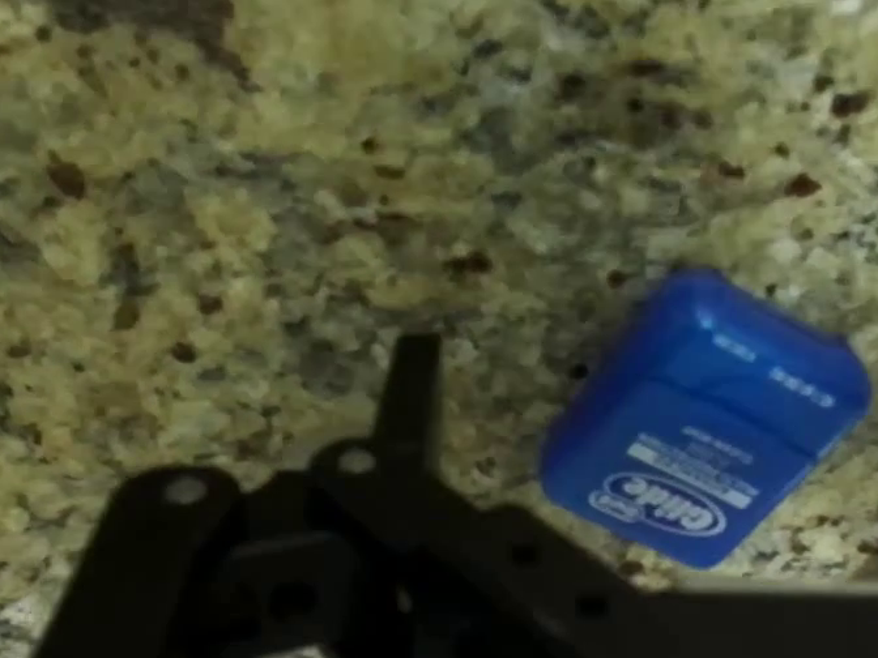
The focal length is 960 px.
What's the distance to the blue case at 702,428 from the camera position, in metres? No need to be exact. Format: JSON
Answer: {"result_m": 0.16}
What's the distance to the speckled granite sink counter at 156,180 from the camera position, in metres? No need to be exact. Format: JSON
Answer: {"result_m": 0.16}
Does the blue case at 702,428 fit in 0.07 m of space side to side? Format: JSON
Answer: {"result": true}
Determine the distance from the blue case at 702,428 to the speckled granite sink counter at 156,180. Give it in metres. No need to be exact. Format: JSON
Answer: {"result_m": 0.10}
